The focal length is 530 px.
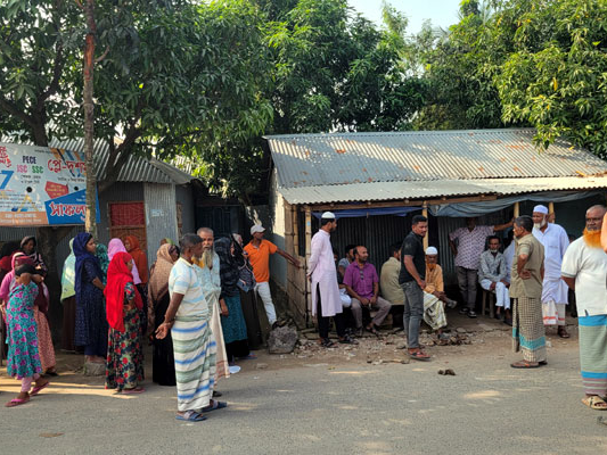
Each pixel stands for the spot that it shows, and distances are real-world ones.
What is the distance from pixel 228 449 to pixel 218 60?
6.76 meters

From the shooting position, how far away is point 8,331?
5.30 m

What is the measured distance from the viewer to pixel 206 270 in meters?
4.88

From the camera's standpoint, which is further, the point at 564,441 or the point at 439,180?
the point at 439,180

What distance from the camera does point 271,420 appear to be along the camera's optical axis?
4422 mm

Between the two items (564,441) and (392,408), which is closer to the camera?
(564,441)

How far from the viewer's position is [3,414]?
481cm

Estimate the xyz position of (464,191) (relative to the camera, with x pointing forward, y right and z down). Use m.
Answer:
(8.84, 2.62, -0.59)

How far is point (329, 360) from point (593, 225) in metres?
3.65

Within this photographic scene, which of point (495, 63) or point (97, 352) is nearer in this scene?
point (97, 352)

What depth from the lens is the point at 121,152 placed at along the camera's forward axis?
8.95 metres

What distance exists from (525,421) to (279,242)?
7.62 meters

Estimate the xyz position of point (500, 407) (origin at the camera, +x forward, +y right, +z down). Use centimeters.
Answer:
(461, 167, 154)

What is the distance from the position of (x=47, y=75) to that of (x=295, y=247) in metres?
4.75

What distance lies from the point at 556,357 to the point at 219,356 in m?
4.07

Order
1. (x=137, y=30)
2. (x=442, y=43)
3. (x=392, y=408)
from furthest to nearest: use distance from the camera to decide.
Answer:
(x=442, y=43) > (x=137, y=30) > (x=392, y=408)

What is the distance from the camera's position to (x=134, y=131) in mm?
8396

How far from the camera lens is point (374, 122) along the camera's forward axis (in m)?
15.0

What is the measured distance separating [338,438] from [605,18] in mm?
11092

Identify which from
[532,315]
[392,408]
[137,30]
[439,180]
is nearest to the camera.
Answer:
[392,408]

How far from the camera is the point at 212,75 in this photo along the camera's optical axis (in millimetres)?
8417

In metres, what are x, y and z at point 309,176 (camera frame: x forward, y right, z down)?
(10.22, 0.10, -0.97)

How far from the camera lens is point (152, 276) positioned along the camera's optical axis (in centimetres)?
555
